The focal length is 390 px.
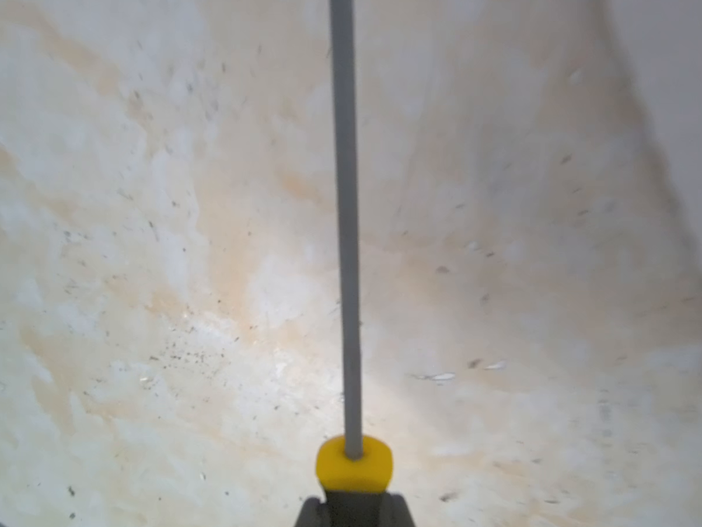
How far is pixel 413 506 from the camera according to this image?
0.17 m

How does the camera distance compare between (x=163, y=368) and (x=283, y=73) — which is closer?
(x=283, y=73)

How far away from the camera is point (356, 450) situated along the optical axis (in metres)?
0.09

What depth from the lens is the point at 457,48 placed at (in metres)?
0.14

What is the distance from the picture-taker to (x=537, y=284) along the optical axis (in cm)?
15.0

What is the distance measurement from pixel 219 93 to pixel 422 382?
13.0cm

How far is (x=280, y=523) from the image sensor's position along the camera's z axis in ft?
0.58

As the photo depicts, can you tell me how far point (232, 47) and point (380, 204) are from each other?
2.91 inches

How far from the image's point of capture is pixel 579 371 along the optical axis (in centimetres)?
15.5

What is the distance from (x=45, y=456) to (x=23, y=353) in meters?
0.05

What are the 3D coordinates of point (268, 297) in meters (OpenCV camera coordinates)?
(-0.033, 0.013, 0.158)

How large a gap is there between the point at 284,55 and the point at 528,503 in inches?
7.73

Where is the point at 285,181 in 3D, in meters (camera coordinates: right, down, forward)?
(-0.025, -0.028, 0.149)

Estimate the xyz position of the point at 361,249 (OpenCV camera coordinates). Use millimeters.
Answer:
(4, -5, 152)

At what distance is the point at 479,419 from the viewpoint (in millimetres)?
162

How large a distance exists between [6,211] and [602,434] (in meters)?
0.26

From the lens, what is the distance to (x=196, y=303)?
160mm

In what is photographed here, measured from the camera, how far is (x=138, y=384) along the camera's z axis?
16.9cm

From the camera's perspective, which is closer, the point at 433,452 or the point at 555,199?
the point at 555,199

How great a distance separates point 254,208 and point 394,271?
59 mm

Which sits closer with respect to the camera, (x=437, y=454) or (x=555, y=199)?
(x=555, y=199)
